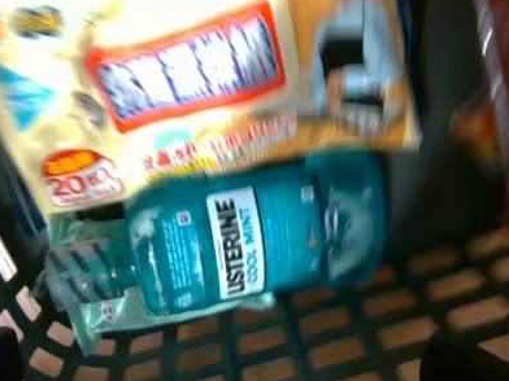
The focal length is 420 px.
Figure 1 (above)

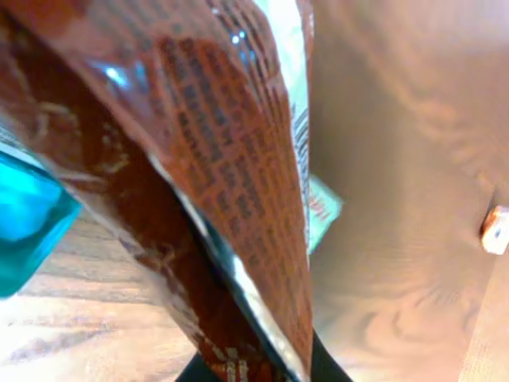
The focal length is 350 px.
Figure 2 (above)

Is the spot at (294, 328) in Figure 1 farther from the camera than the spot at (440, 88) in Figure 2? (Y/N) N
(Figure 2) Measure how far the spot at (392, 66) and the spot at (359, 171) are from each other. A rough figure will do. 8 cm
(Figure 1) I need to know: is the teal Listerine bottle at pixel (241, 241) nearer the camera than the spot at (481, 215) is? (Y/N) Y
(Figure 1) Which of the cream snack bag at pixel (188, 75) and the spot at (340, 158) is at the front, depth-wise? the cream snack bag at pixel (188, 75)
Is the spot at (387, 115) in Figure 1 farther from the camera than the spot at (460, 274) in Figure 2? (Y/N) N
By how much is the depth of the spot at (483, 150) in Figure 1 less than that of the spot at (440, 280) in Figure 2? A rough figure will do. 19 cm
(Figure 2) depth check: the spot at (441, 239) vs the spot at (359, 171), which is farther the spot at (441, 239)
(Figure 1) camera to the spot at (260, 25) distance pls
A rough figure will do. 19 cm
